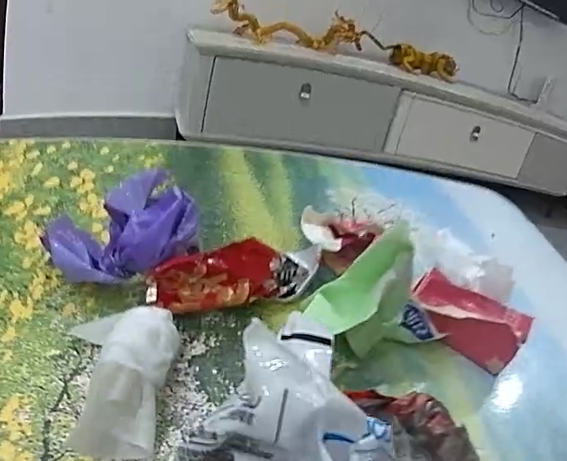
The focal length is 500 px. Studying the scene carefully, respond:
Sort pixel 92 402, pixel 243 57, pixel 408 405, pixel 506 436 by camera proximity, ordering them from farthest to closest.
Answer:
1. pixel 243 57
2. pixel 506 436
3. pixel 408 405
4. pixel 92 402

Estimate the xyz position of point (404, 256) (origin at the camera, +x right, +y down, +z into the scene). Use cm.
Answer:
(5.3, 1.0, 21.8)

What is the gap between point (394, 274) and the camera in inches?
8.59

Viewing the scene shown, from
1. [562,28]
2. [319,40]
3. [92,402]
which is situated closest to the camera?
[92,402]

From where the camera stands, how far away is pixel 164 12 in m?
1.477

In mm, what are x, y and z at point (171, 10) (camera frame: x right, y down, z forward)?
(-355, -721, 1478)

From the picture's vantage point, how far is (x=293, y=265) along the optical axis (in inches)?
10.85

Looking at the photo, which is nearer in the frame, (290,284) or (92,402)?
(92,402)

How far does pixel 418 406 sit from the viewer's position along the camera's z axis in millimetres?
193

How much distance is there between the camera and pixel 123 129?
163.5 centimetres

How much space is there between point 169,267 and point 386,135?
144.6cm

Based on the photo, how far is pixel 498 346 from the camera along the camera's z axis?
0.248 m

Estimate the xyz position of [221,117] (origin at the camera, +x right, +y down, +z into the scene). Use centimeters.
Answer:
(-17.6, -33.0, 141.7)

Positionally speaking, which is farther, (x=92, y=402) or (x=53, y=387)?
(x=53, y=387)

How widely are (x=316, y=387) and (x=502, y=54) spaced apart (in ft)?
6.729

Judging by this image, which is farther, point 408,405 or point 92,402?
point 408,405

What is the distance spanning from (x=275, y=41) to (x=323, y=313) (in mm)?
1406

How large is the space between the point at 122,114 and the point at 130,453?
5.273ft

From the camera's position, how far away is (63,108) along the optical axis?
155.9 cm

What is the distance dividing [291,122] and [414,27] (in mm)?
647

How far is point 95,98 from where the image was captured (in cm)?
157.4

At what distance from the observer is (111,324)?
0.766 feet

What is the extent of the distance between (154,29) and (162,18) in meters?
0.044
